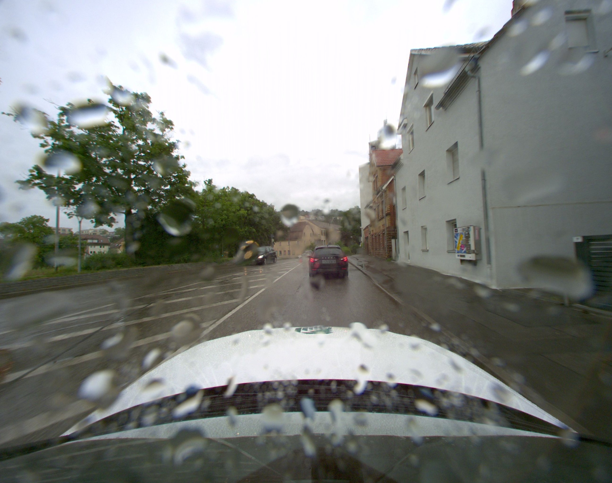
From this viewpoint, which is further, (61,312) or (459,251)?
(459,251)

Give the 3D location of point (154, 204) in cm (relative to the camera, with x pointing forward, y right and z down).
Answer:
(1404, -957, -216)

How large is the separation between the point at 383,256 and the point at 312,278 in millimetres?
12845

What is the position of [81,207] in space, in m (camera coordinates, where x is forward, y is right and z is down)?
(13.39, -13.37, -1.89)

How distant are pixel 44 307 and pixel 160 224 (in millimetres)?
9680

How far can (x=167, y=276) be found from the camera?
12042 millimetres

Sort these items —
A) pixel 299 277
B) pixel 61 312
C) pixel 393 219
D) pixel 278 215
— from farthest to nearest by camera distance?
pixel 278 215 → pixel 393 219 → pixel 299 277 → pixel 61 312

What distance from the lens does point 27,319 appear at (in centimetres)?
491

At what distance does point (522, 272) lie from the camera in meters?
6.20

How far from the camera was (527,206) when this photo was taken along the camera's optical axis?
20.7 ft

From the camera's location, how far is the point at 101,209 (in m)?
12.8

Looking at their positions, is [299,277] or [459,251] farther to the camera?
[299,277]

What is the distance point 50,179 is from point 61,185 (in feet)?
4.41

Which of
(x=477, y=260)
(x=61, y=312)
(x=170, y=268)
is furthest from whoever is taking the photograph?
(x=170, y=268)

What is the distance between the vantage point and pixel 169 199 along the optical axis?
14.5 meters

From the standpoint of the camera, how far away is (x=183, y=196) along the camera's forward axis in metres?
15.0

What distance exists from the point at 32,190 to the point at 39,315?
1140 centimetres

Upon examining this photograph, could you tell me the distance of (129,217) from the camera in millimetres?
13926

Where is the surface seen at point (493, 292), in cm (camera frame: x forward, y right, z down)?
(597, 478, 135)

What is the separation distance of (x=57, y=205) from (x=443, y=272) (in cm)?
2015

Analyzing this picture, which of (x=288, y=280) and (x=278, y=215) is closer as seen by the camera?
(x=288, y=280)

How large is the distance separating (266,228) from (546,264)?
26.9 m

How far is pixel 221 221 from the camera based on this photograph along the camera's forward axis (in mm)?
19046
